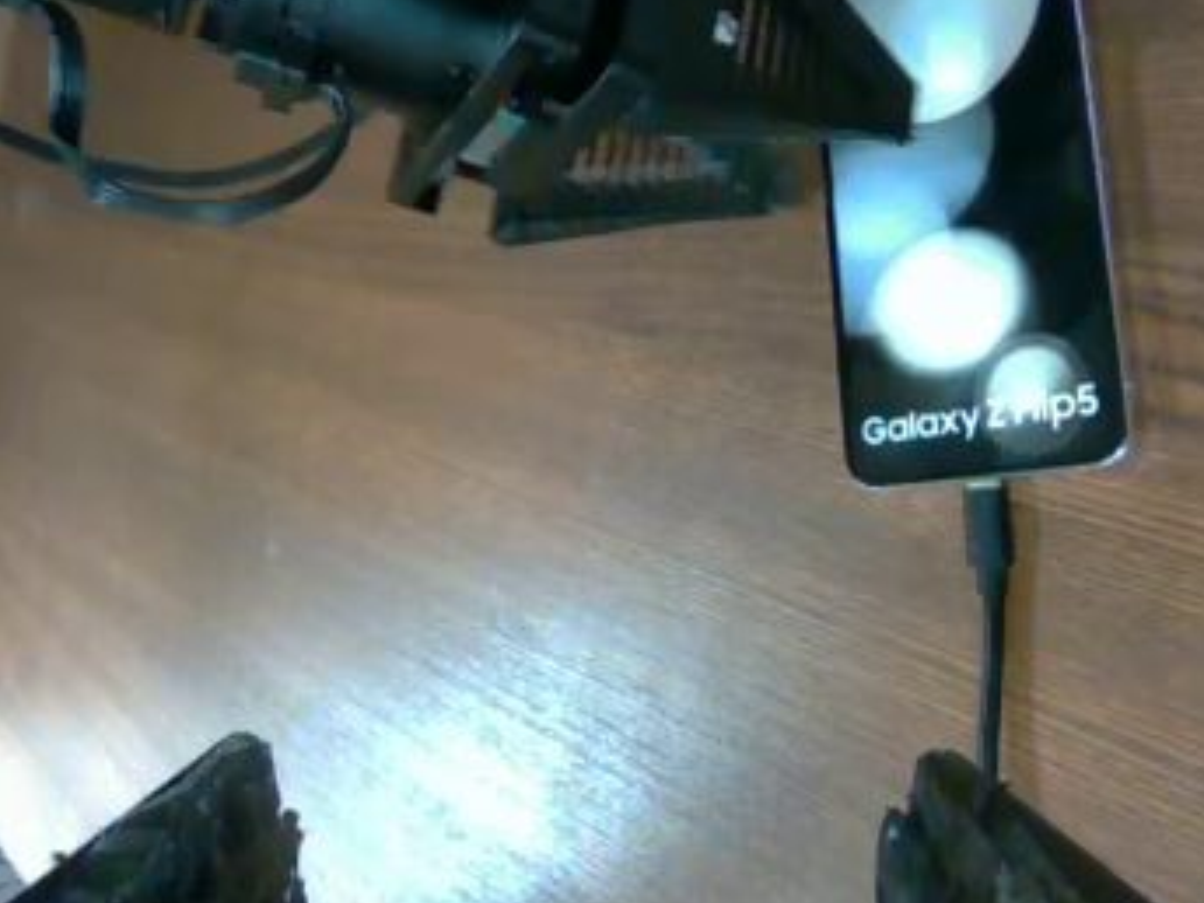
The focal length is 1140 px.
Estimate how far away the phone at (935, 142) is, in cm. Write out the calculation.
Physical span ~ 6.9 cm
Edges: (826, 153), (1094, 127)
Span in pixels = sqrt((1094 - 826)**2 + (153 - 127)**2) = 269 px
Distance = focal length * physical span / span in pixels = 1140 * 6.9 / 269 = 29.2 cm
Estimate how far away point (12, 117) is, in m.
0.790
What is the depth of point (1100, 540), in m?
0.252
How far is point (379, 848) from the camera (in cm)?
42.1
